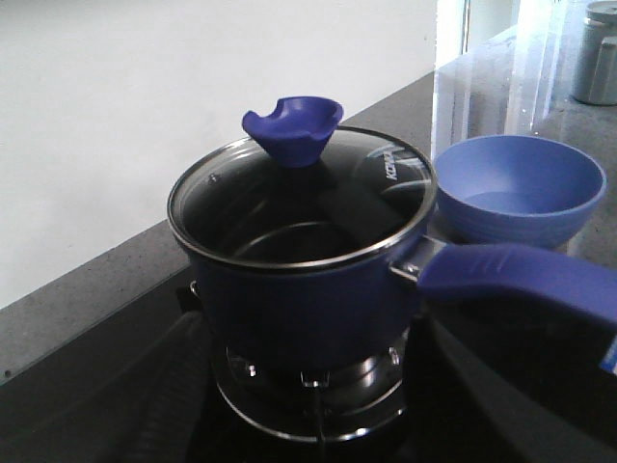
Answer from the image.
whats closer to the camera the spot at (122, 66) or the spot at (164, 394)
spot at (164, 394)
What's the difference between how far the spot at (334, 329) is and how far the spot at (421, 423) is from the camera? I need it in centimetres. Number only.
17.8
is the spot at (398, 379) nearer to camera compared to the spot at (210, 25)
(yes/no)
Yes
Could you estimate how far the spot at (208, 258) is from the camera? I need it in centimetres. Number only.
25.4
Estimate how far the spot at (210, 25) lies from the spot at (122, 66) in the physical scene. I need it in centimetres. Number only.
11.3
